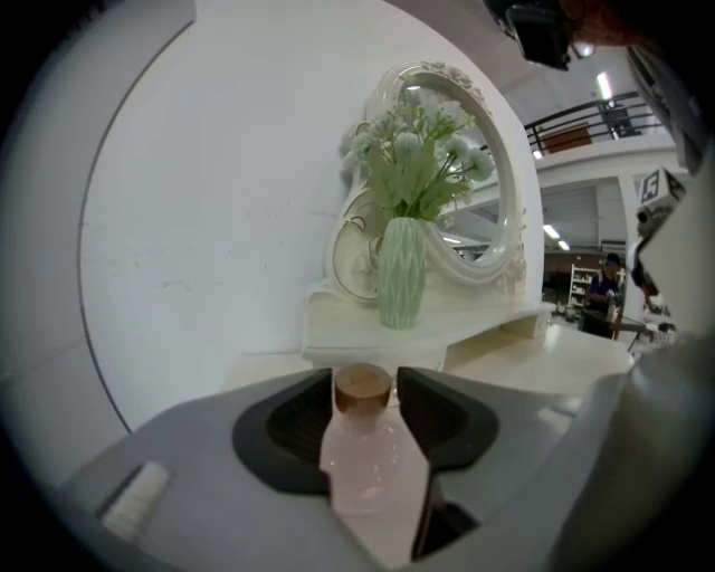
> Estimate depth: the spot at (378, 133). No need to be exact. Reply in plain English.
The spot at (378, 133) sits about 0.16 metres away.
> what depth is the spot at (253, 190) at
No need to be exact. Reply in plain English.
0.21 metres.
> How far is the spot at (229, 358) from me, looking through this camera? No need to be exact. Reply in plain English.
I'd say 0.22 metres.
> The spot at (283, 287) closer than 0.33 metres to the lens? (yes/no)
Yes
